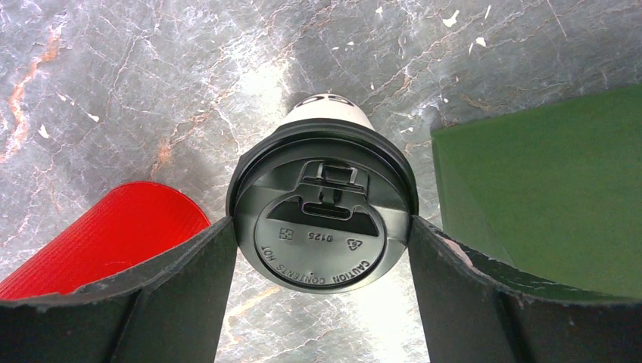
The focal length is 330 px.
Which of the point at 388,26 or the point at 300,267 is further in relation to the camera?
the point at 388,26

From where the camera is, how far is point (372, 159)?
0.130 m

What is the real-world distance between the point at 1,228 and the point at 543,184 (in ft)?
1.449

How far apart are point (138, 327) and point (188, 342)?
29 millimetres

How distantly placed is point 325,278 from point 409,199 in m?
0.053

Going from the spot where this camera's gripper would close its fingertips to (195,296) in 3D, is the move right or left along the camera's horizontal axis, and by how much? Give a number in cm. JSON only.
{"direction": "left", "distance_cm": 3.7}

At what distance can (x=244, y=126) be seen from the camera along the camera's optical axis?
249 mm

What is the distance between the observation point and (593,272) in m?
0.109

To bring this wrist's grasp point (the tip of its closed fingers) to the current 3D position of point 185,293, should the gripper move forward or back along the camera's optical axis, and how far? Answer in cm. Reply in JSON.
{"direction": "back", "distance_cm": 5.9}

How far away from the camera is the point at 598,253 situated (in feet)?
0.375

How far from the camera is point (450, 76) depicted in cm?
22.5

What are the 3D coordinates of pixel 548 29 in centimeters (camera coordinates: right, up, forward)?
(14.3, 9.9, 20.8)

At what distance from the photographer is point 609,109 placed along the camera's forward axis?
0.663 feet

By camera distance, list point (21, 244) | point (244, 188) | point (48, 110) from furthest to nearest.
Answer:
point (21, 244)
point (48, 110)
point (244, 188)

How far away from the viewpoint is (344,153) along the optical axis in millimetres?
128

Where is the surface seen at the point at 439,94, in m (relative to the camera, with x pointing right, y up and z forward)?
(0.080, 0.062, 0.231)

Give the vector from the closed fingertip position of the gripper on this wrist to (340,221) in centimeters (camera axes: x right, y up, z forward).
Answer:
(0.8, 0.2, -1.2)

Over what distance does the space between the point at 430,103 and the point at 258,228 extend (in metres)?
0.159

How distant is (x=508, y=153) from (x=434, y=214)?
0.338 feet

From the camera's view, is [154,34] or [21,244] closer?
[154,34]

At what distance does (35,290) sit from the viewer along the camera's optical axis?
0.574 ft

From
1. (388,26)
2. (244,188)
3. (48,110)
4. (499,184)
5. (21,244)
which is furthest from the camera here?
(21,244)

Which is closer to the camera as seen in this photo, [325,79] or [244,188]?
[244,188]

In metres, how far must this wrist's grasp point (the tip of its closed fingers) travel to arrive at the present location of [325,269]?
0.021

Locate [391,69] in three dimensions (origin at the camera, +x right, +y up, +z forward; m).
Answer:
(0.045, 0.078, 0.224)

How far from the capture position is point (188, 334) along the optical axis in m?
0.091

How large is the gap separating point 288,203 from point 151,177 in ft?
0.630
